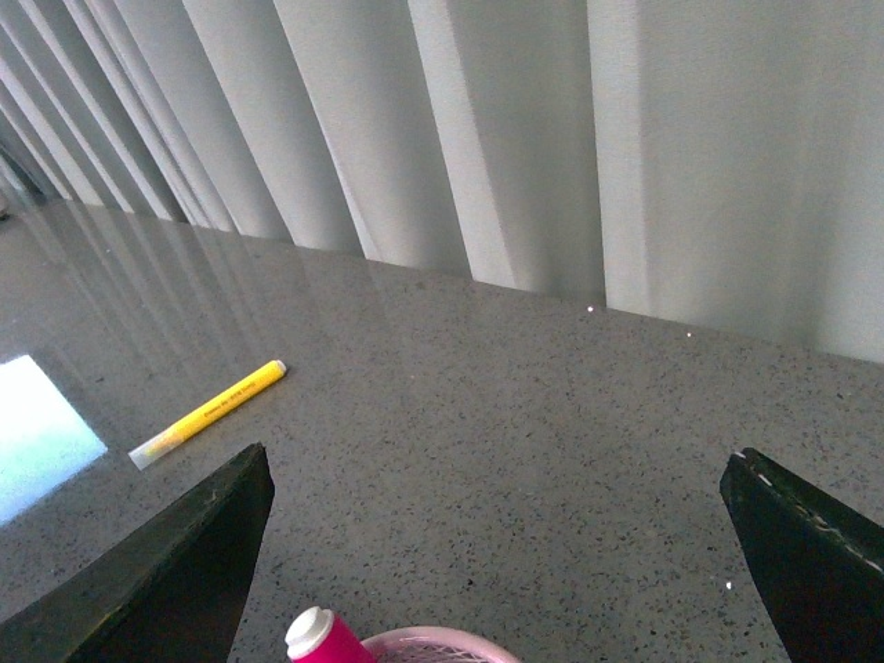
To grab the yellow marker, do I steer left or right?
left
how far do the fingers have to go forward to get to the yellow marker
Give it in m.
0.281
